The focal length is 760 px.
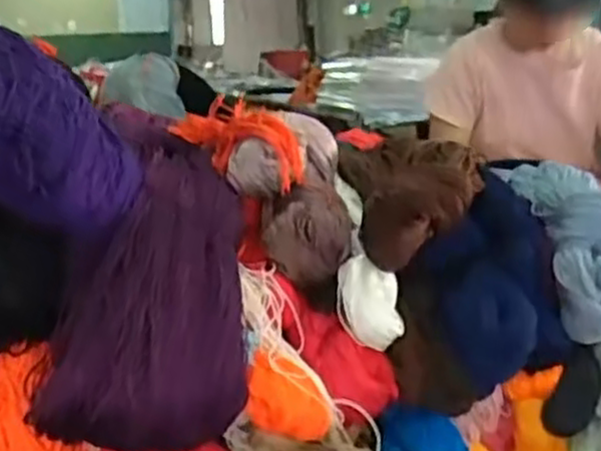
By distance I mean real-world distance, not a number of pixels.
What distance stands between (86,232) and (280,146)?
0.537 ft

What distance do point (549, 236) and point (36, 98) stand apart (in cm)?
41.3

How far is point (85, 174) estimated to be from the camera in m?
0.49

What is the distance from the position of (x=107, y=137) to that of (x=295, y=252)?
0.16 m

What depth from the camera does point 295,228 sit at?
556 mm

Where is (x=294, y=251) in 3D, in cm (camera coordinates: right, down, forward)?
(-0.4, 1.8, 54.7)

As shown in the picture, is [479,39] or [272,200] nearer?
[272,200]

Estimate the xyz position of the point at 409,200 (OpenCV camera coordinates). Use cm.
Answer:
(7.5, -1.7, 53.2)

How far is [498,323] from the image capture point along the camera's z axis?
0.57 m

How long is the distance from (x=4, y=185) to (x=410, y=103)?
2295 millimetres

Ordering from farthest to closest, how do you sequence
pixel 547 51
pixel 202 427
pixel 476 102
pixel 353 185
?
pixel 476 102 → pixel 547 51 → pixel 353 185 → pixel 202 427

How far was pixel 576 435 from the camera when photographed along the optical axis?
599 mm

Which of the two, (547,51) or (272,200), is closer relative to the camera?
(272,200)

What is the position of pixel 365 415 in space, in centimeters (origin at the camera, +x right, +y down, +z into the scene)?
(4.3, 12.8, 52.4)

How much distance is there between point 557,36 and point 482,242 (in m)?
1.73

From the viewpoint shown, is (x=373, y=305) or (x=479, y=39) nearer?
(x=373, y=305)

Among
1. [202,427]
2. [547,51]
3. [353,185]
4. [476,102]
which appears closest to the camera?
[202,427]

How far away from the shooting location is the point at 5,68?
53.3 centimetres

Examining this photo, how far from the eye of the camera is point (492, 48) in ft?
7.46

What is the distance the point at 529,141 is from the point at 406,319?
87.39 inches

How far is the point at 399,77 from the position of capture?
2.60 m

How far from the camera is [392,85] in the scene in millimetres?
2641

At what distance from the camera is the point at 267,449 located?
1.787 ft
